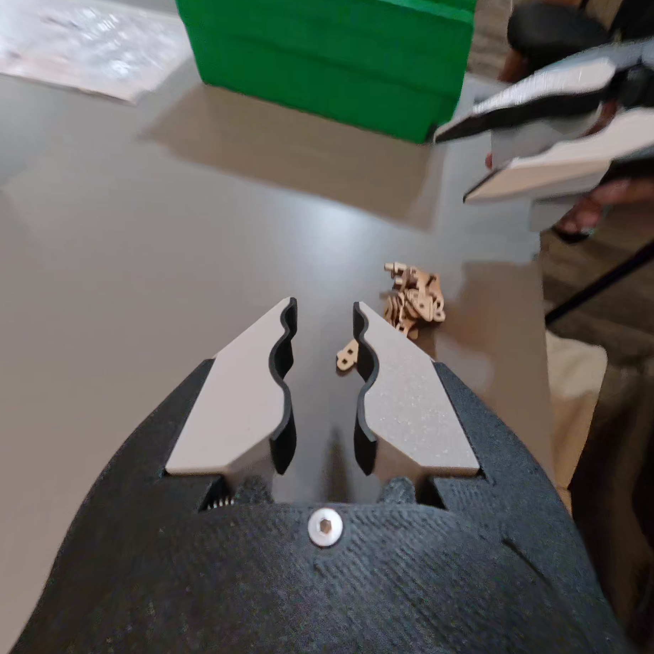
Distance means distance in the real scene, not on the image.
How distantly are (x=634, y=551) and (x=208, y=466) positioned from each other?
26.2 cm

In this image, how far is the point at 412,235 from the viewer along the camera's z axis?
0.824 feet

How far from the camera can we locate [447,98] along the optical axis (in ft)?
0.912

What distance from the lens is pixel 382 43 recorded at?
25.8 cm

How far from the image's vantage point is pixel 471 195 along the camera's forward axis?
0.165 meters

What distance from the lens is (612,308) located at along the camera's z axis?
1.216 meters

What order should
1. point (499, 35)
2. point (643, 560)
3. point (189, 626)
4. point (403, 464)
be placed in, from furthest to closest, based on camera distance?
1. point (499, 35)
2. point (643, 560)
3. point (403, 464)
4. point (189, 626)

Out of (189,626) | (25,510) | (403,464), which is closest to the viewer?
(189,626)

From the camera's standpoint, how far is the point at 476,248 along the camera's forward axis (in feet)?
0.823

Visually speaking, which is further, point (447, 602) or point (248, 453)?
point (248, 453)

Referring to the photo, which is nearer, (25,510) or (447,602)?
(447,602)

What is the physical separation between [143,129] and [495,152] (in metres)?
0.315

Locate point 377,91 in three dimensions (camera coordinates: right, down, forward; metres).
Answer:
(0.051, -0.235, 0.291)

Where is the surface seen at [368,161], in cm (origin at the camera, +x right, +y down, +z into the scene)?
(4.3, -16.9, 29.8)

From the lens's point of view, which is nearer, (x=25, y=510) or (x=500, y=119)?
(x=25, y=510)

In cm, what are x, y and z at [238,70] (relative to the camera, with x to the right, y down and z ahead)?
(-9.4, -27.5, 31.5)

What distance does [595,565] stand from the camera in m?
0.181

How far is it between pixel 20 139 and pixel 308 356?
1.060ft

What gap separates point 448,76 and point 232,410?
0.339m

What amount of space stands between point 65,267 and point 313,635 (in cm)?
25.3

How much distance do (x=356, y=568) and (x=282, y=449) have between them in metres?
0.033

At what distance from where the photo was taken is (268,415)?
0.246ft

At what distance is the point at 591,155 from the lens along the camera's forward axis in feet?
0.478
